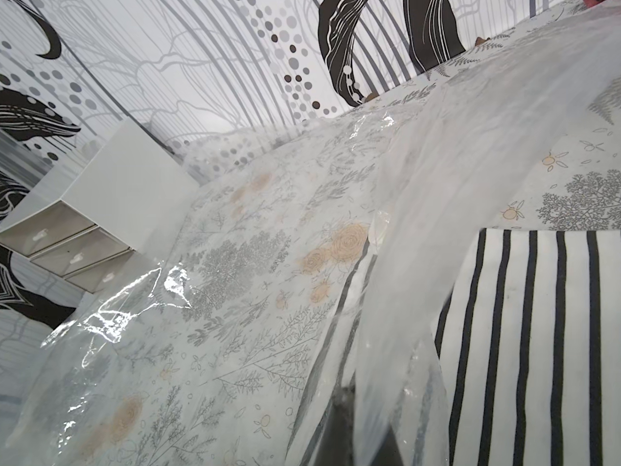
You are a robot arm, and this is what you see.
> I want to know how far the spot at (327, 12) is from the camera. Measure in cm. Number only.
44
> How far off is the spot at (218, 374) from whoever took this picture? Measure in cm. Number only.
34
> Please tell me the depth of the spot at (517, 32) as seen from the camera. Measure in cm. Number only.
38
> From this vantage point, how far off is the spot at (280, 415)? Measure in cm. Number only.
28
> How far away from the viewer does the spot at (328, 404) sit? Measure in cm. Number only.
26
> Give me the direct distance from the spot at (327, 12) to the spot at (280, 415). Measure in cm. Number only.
45
